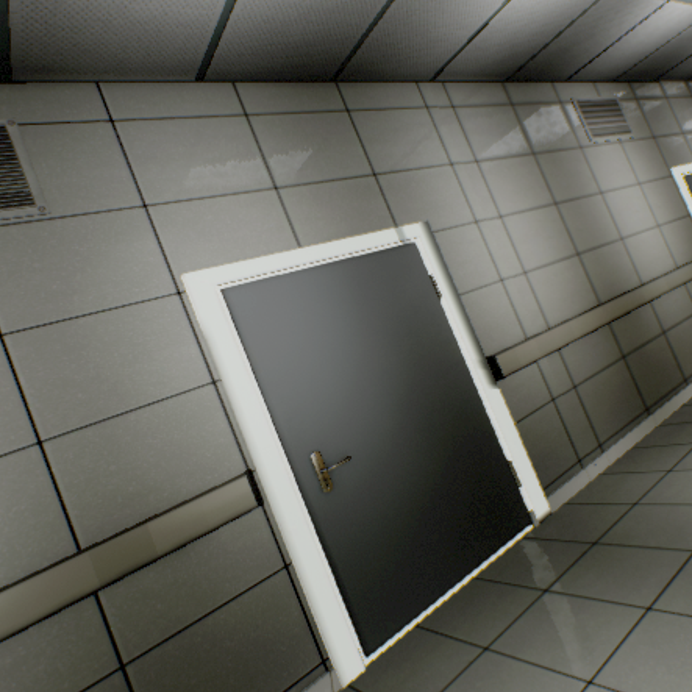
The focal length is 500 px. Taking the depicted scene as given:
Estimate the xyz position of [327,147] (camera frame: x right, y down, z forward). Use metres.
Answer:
(-0.14, -1.30, 3.32)

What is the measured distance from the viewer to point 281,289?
2819 mm

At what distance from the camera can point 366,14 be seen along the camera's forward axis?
296cm

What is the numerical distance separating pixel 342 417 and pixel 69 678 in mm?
1694

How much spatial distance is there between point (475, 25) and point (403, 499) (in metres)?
3.20

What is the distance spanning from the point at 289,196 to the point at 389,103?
51.7 inches

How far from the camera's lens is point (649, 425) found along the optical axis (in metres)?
4.45

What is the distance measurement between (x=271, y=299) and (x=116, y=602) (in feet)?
5.35

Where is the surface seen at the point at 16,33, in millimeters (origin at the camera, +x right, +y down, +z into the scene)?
(-1420, -1341, 2064)

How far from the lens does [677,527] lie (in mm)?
2793

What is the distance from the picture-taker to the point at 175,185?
104 inches

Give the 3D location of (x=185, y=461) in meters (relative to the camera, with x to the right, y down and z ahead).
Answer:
(-0.77, 0.55, 2.29)

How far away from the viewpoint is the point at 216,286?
2.61m

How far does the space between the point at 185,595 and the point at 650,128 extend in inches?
268

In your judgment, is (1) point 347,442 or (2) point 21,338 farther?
(1) point 347,442

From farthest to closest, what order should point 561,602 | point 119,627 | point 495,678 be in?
point 561,602 → point 495,678 → point 119,627

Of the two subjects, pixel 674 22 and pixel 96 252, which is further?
pixel 674 22

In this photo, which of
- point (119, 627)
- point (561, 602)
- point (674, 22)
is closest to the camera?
point (119, 627)

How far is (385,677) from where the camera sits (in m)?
2.37

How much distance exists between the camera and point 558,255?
443cm

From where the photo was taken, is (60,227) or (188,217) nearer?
(60,227)

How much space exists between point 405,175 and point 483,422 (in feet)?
5.95

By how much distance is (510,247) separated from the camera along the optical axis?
410 centimetres
